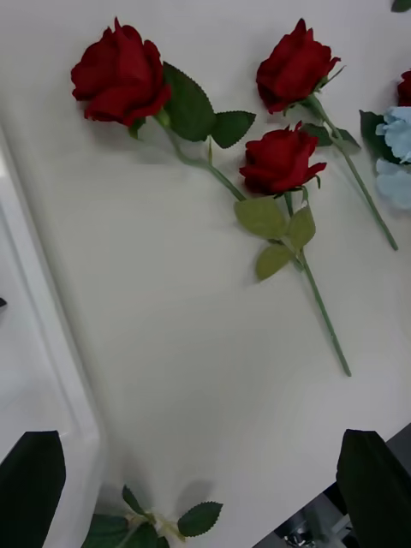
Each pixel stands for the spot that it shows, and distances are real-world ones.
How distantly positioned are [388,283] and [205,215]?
29.3 centimetres

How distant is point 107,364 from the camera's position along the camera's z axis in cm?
30.9

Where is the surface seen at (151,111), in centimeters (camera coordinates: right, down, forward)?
(-4.3, -13.3, 27.3)

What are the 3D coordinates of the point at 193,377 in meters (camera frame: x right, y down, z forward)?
(-0.010, 0.106, 0.344)

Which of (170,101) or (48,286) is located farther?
(170,101)

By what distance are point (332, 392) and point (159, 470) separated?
22.9cm

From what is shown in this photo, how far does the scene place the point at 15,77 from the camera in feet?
0.945

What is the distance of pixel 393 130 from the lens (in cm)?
43.6

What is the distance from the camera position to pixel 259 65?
372 millimetres

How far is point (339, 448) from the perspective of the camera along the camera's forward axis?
41.9 centimetres

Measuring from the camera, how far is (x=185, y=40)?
1.170 ft

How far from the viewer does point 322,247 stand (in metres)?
0.422

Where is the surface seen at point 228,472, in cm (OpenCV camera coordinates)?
(2.6, 21.1, 35.4)

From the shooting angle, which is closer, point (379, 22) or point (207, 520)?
point (207, 520)

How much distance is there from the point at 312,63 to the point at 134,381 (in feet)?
1.201

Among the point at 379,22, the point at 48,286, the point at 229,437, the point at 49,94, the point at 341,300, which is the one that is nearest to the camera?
the point at 48,286

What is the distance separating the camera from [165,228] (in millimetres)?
338

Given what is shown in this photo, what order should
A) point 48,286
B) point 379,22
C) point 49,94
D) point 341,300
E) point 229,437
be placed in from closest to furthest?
point 48,286, point 49,94, point 229,437, point 341,300, point 379,22

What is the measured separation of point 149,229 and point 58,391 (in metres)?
0.166

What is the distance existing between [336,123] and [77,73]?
1.092 ft

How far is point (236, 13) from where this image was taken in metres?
0.385

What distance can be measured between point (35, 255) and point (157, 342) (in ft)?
0.455

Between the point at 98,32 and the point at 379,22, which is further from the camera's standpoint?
the point at 379,22
